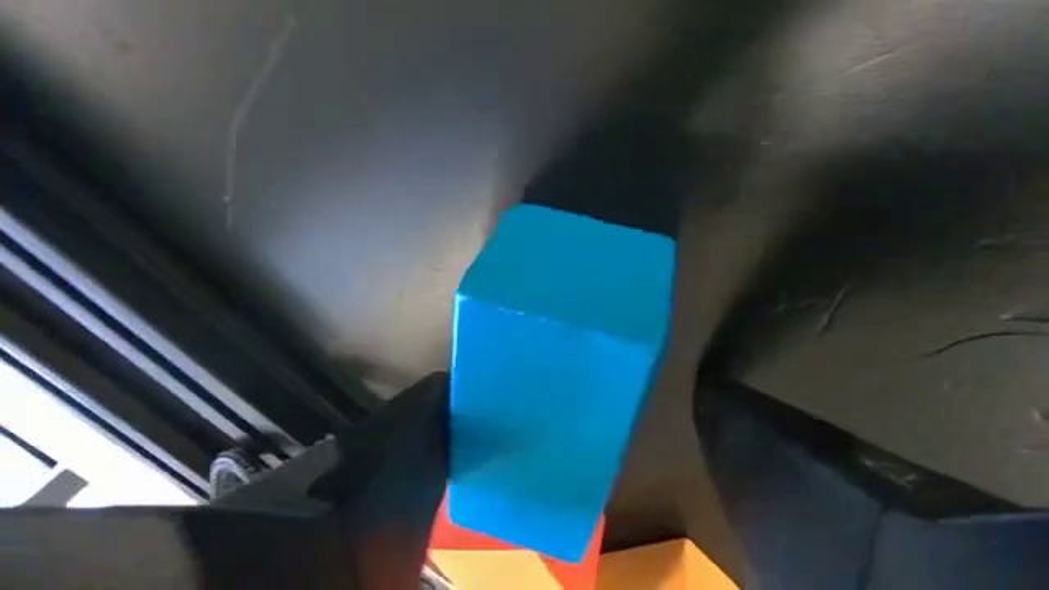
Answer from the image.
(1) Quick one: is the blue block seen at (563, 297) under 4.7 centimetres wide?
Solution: Yes
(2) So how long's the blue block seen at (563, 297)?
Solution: 6.0 centimetres
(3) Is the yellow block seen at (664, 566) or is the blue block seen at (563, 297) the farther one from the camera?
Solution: The yellow block
